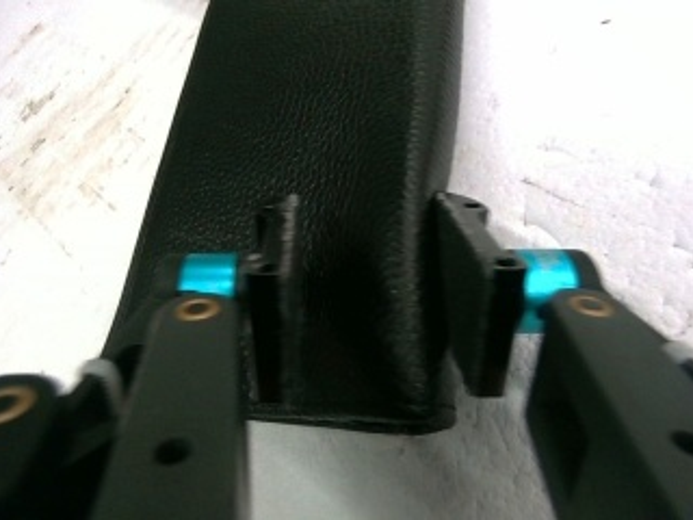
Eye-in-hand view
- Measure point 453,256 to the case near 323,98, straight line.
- 57 millimetres
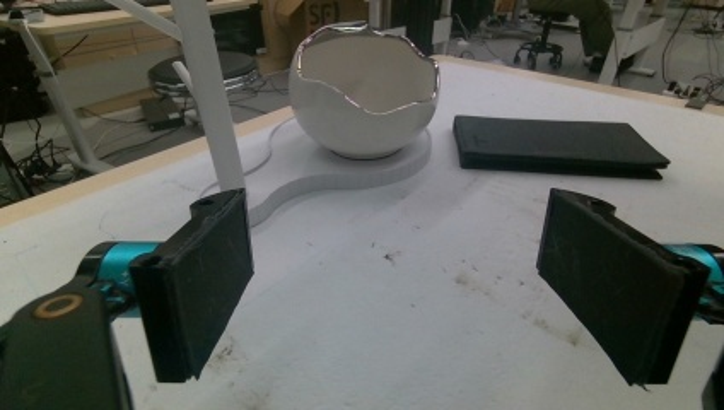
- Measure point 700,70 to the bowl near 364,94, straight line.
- 3541 millimetres
